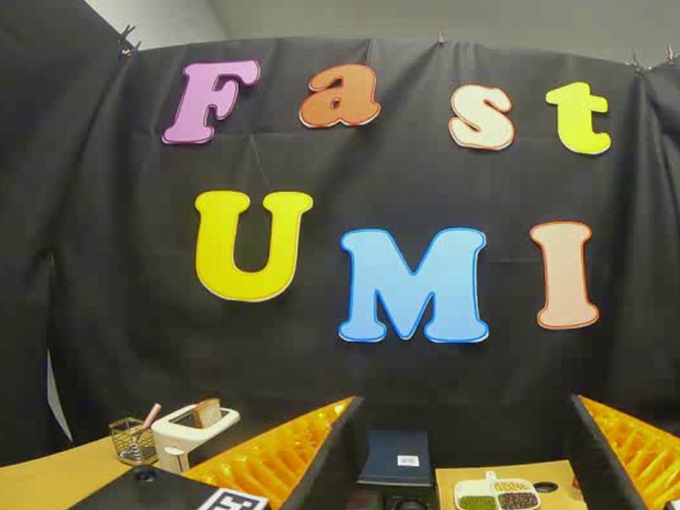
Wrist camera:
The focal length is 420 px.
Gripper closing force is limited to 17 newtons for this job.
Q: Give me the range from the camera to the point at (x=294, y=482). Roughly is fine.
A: 4 in
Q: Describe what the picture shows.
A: A gripper with two orange-lined fingers faces a table holding a few kitchen-like items, with colourful cut-out letters on a black curtain behind it.
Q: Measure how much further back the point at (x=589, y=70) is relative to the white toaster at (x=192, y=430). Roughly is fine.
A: 14 in
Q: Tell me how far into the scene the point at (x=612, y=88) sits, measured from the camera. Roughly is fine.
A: 40 in
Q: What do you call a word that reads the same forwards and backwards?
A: A palindrome
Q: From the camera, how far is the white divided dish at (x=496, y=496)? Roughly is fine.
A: 24 in
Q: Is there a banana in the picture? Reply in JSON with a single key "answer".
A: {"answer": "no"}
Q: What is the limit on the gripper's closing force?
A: The gripper's closing force is limited to 17 newtons.
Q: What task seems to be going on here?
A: Possibly preparing food on a tabletop
